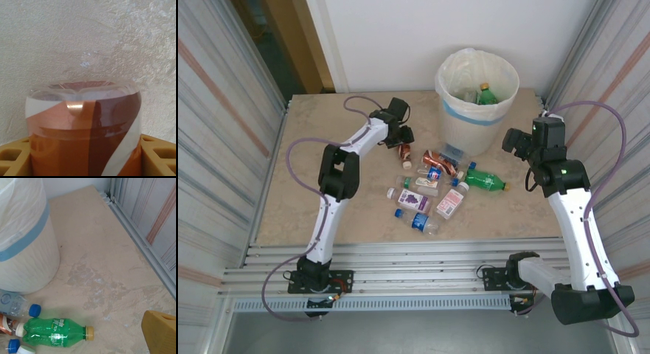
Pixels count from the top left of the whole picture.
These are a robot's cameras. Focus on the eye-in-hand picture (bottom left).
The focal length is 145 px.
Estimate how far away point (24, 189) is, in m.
0.189
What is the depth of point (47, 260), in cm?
34.8
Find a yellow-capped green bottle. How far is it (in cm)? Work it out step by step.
Position in the image: (53, 332)
Edges: (26, 331), (85, 333)
Size in the image = sqrt((85 - 26)^2 + (333 - 331)^2) = 59 px
True size: about 13.7 cm
Depth = focal length * true size / size in the image = 145 * 13.7 / 59 = 33.7 cm
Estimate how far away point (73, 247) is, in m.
0.477
